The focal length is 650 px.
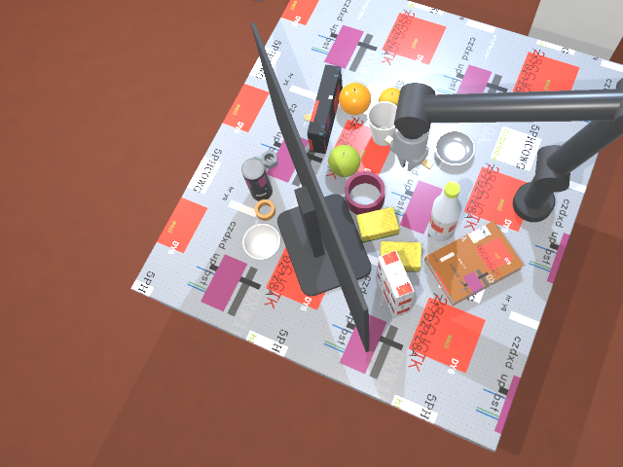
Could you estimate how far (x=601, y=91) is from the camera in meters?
1.079

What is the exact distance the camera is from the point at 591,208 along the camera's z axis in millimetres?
2130

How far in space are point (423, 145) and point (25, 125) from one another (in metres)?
1.738

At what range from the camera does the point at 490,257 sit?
1.440 metres

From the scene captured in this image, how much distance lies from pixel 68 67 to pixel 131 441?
4.714 ft

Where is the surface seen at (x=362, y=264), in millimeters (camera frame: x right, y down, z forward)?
(117, 70, 1482)

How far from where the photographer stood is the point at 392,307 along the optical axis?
138.2cm

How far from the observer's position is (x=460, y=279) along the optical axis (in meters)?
1.428

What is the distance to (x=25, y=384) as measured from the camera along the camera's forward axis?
6.862 ft

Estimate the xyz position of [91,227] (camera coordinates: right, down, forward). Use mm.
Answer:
(-767, -22, 2267)

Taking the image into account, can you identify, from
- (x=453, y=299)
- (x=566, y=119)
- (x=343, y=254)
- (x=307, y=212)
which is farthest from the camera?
(x=453, y=299)

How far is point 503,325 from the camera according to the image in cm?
141.6

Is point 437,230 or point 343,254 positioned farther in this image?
point 437,230

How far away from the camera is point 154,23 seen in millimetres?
2553

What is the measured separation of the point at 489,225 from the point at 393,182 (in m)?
0.246

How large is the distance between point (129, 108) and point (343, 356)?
1451 mm

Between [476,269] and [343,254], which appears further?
[476,269]
